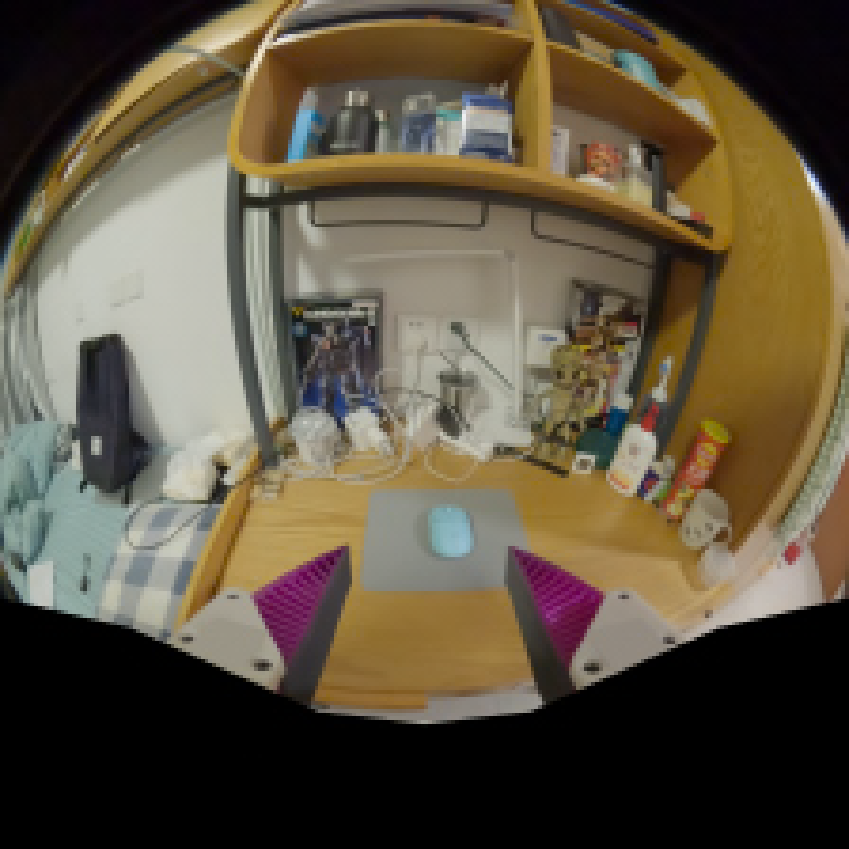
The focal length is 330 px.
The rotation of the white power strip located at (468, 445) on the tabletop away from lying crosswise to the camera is 36°.
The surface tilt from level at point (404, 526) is 1°.
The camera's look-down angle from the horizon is 34°.
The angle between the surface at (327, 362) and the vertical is 1°.
